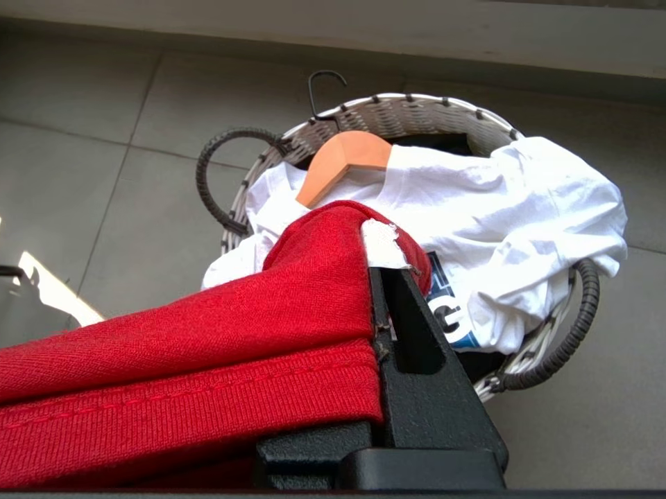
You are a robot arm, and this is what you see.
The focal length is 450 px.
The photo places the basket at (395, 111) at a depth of fifty-two centimetres.
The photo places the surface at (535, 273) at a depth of thirty-nine centimetres.
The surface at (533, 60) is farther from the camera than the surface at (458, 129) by twenty-one centimetres.
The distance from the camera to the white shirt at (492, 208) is forty-three centimetres.
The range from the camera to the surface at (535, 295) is thirty-nine centimetres.
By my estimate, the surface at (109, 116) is one hundred nine centimetres from the camera.
